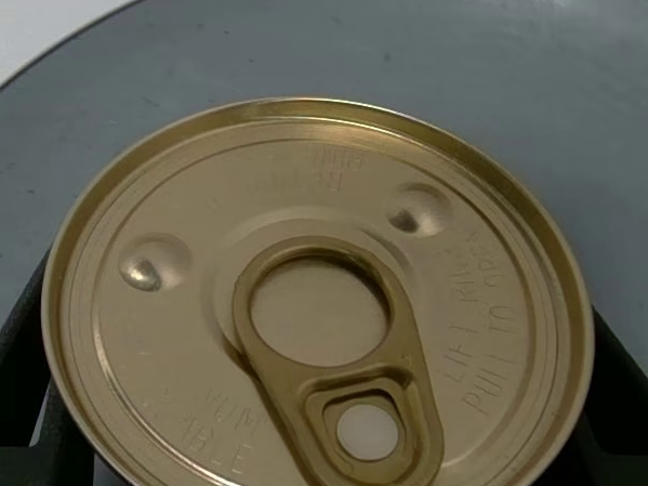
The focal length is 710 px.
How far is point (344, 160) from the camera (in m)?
0.108
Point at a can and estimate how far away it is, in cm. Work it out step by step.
Position in the image: (317, 317)
Opposite edges: (82, 431), (551, 221)
Apparent size = sqrt((551 - 82)^2 + (431 - 221)^2) = 514 px
Actual size: about 7.1 cm
Distance from the camera = focal length * actual size / apparent size = 710 * 7.1 / 514 = 9.8 cm
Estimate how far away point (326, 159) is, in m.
0.108
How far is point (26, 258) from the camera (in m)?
0.166
